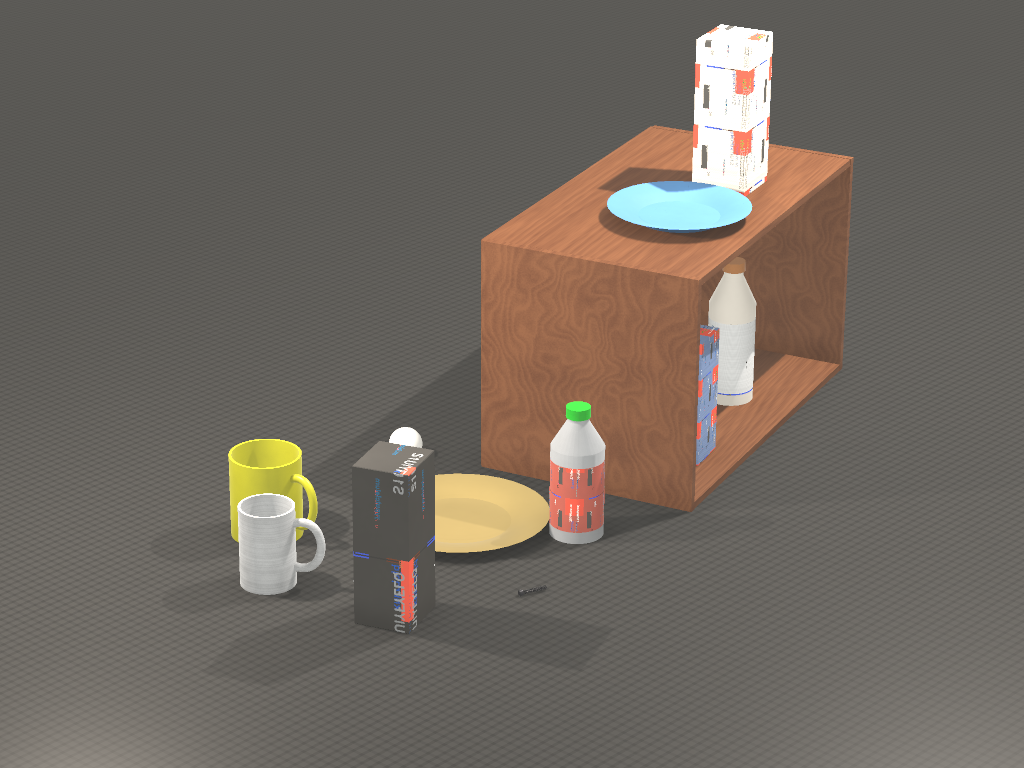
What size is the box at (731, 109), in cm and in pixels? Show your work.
Real size ≈ 20.5 cm
Opposite edges: (728, 188), (735, 27)
Size in pixels = √((735 - 728)² + (188 - 27)²) = 161 px
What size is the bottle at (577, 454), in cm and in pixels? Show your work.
Real size ≈ 17.5 cm
Opposite edges: (576, 543), (578, 401)
Size in pixels = √((578 - 576)² + (543 - 401)²) = 142 px
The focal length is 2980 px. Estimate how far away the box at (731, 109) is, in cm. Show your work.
Depth = focal length · real size / size in pixels = 2980 · 20.5 / 161 = 379.4 cm
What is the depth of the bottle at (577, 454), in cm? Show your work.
Depth = focal length · real size / size in pixels = 2980 · 17.5 / 142 = 367.3 cm
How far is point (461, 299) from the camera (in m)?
4.337
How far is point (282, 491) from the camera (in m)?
3.560
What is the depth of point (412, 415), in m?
3.950
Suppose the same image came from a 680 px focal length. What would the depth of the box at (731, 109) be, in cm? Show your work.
Depth = focal length · real size / size in pixels = 680 · 20.5 / 161 = 86.6 cm
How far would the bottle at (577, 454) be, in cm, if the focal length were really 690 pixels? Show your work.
Depth = focal length · real size / size in pixels = 690 · 17.5 / 142 = 85.0 cm
